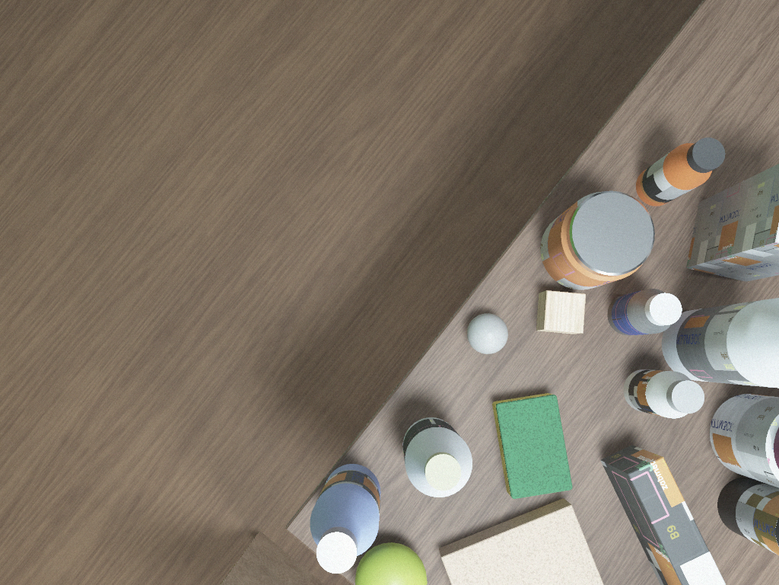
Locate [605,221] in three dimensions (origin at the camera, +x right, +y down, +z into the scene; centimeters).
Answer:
(20.0, -6.6, 66.7)

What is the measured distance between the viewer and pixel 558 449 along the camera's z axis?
0.736m

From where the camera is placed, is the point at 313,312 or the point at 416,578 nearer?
the point at 416,578

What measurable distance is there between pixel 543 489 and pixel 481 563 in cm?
9.6

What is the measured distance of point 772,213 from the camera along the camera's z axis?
61.8 cm

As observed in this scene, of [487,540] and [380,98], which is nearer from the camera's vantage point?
[487,540]

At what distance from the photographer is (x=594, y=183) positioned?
2.597ft

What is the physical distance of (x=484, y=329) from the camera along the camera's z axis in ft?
2.415

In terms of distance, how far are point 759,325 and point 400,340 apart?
0.907 m

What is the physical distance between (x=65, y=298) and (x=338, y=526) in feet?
3.616

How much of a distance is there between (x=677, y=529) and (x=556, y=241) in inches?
11.49

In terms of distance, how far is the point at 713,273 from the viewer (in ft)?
2.549

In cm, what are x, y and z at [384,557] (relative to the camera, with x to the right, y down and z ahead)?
(-0.5, 25.9, 70.5)

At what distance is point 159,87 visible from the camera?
148.8 cm

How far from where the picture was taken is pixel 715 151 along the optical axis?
25.97 inches

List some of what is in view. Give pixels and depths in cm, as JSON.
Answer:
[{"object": "block", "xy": [561, 312], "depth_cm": 73.9}, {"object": "bottle", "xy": [643, 312], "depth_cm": 68.8}]

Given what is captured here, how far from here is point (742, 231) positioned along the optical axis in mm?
668

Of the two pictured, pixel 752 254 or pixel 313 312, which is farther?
pixel 313 312
